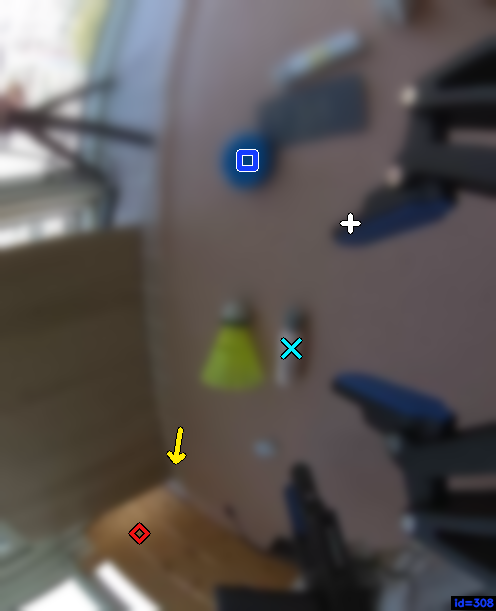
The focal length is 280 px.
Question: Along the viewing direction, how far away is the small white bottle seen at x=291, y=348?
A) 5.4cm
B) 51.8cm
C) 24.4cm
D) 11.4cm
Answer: C

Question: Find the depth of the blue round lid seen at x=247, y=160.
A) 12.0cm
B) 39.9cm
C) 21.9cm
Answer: C

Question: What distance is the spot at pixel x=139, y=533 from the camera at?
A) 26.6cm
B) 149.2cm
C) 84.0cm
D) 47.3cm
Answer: D

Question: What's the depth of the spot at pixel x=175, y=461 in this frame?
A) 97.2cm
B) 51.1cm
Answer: B

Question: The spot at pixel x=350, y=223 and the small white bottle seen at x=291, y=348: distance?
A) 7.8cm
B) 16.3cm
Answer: B

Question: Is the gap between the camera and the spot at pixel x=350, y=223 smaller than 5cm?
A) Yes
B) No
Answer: B

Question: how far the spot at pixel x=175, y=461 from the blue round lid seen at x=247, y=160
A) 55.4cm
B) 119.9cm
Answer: A

